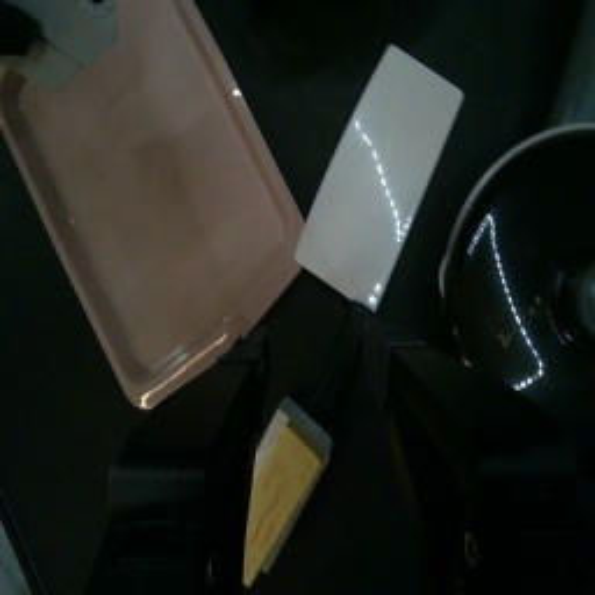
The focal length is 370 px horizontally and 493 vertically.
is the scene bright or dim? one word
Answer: dim
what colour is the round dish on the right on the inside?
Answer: The inside of the dish looks black.
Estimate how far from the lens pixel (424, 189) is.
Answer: 8.4 inches.
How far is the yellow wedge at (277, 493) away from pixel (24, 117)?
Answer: 11.0 inches.
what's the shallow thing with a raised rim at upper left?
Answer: a pinkish tray
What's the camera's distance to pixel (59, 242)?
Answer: 10.4 inches.
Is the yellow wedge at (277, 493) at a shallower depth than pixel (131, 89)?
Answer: Yes.
